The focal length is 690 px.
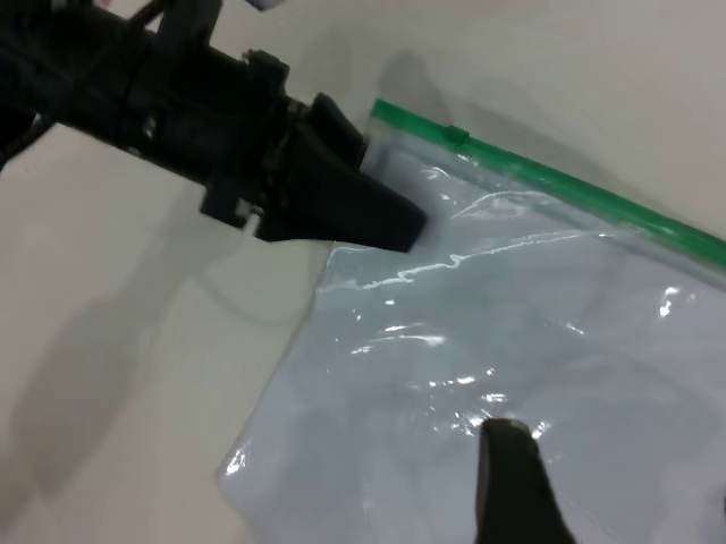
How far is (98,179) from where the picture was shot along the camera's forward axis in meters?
0.567

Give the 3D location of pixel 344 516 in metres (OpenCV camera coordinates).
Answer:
(-0.006, 0.115, 0.335)

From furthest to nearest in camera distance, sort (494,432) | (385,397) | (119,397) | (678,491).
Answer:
(119,397) > (385,397) > (678,491) > (494,432)

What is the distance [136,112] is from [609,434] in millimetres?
226

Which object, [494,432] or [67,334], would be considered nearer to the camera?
[494,432]

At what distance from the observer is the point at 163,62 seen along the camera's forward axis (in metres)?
0.262

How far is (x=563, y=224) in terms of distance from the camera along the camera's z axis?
0.321 meters

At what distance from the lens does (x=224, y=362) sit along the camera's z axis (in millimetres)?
418

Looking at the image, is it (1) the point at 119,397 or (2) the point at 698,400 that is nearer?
(2) the point at 698,400

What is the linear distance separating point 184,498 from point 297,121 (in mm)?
232

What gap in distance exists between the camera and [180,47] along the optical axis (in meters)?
0.261

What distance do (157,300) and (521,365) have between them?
0.267 metres

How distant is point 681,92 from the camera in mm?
314

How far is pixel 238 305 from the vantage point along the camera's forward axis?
1.403 feet

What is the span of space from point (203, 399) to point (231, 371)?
0.083 feet

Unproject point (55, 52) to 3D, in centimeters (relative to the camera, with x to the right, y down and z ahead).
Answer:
(-11.3, -8.4, 26.1)

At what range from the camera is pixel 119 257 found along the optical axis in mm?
514

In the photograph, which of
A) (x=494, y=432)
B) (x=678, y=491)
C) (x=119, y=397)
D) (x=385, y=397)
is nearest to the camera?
(x=494, y=432)

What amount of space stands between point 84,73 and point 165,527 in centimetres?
25.9

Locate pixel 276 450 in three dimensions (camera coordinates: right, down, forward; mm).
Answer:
(-43, 92, 369)

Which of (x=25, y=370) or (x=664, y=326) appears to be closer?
(x=664, y=326)

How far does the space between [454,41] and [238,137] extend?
0.625 feet

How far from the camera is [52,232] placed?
0.579 m
